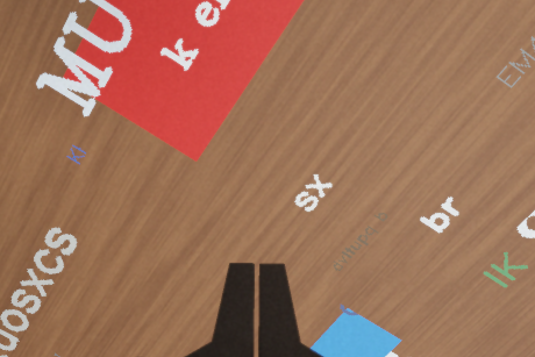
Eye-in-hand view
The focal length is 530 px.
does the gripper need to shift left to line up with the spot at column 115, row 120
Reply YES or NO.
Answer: YES
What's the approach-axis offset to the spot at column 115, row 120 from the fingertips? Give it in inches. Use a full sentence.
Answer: Looking down the gripper's axis, the fingertips are behind the spot at column 115, row 120 by 3.7 in.
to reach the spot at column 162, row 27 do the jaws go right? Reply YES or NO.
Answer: NO
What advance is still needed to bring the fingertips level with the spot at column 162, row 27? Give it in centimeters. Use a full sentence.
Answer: The approach depth from the fingertips to the spot at column 162, row 27 is about 9.2 cm.
